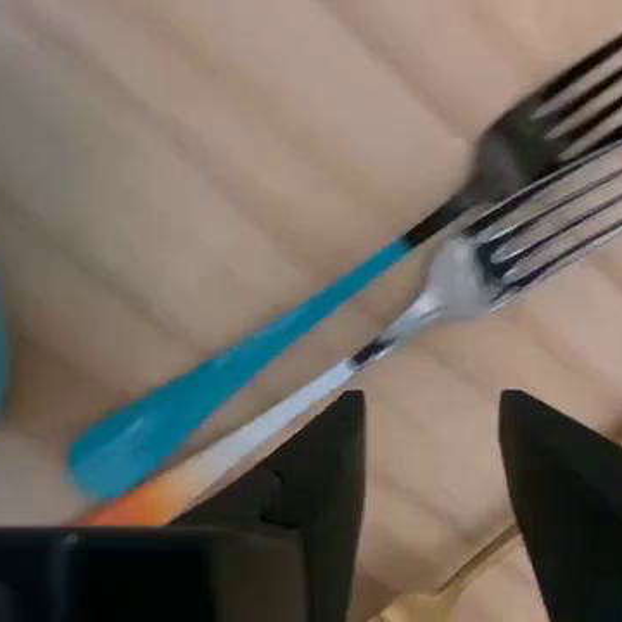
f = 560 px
I want to touch the fork @ x=543, y=135. How should I move, in my own frame? Answer in m. Roughly is fine.

0.03 right, 0.05 up, 0.07 forward

